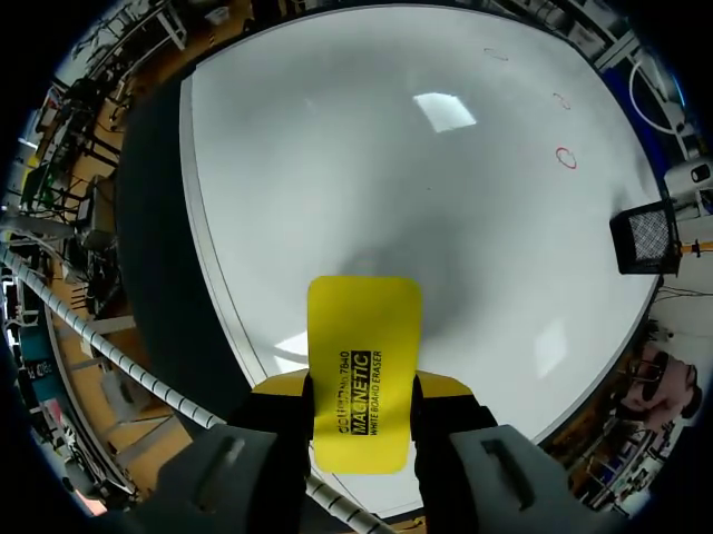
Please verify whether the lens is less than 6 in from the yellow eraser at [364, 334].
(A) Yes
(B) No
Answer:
(A)
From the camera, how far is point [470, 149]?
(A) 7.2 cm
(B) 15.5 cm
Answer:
(B)
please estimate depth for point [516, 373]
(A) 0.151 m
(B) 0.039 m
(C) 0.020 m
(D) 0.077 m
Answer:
(A)
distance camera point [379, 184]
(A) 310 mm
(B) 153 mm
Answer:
(B)
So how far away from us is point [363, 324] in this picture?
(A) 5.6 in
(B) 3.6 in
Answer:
(B)
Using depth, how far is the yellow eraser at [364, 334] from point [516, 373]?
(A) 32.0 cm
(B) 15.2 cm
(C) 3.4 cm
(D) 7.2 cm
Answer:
(B)
